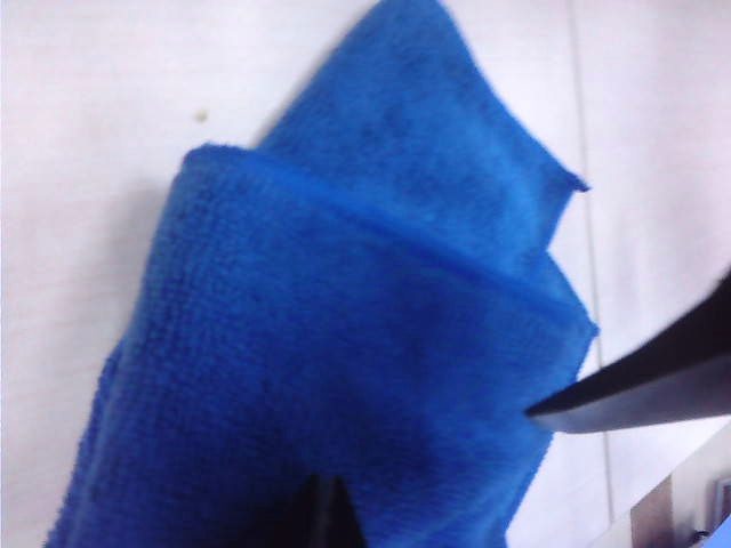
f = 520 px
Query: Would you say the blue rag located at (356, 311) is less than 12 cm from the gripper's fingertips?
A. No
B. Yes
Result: B.
